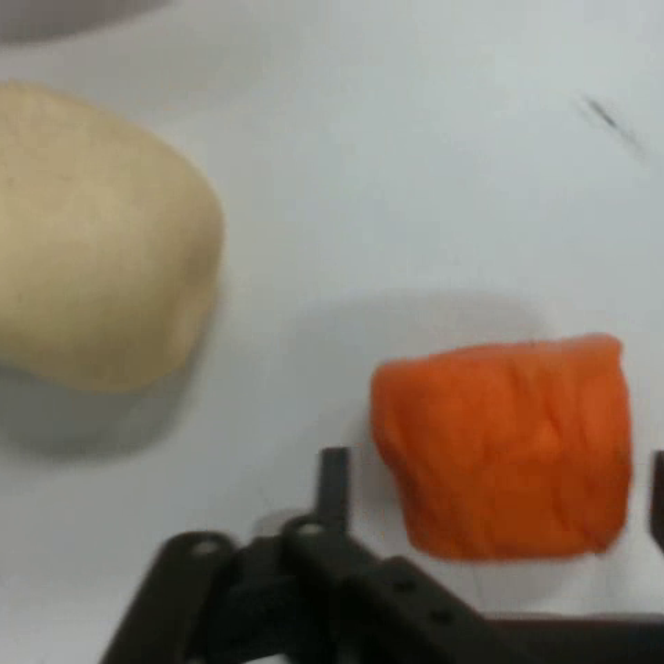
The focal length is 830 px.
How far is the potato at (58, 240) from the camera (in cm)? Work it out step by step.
Real size ≈ 6.7 cm
Endpoints: (12, 367), (107, 110)
Size in the image = √((107 - 12)² + (367 - 110)²) = 274 px
Depth = focal length · real size / size in the image = 830 · 6.7 / 274 = 20.3 cm
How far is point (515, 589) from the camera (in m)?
0.236
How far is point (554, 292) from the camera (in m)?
0.243
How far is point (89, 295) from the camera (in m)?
0.192
